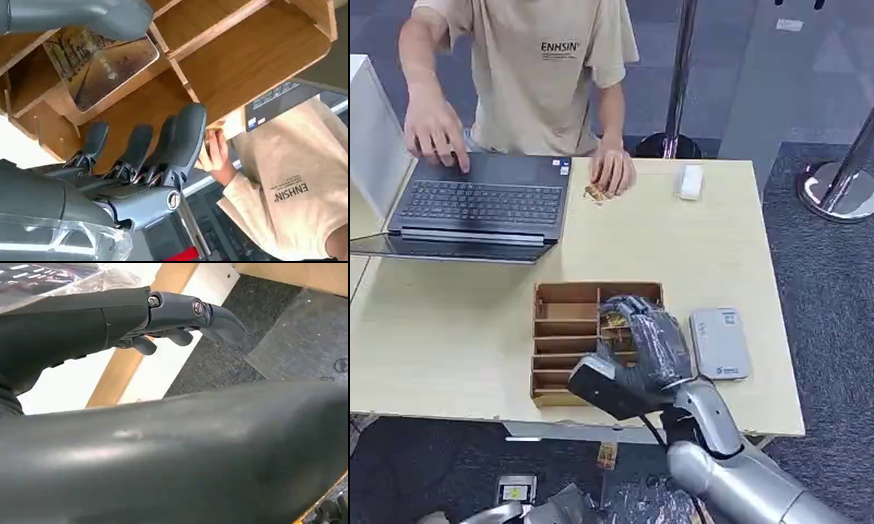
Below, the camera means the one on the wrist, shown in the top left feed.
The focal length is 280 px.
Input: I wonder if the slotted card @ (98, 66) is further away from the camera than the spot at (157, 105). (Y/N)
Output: N.
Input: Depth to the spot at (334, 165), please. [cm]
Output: Roughly 73.0 cm.
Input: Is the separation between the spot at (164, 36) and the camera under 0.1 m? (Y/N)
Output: N.
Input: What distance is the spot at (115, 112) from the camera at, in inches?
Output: Roughly 8.8 in.
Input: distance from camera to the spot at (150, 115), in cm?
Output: Roughly 21.2 cm.
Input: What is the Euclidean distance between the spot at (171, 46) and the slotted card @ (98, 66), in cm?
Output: Roughly 4.5 cm.
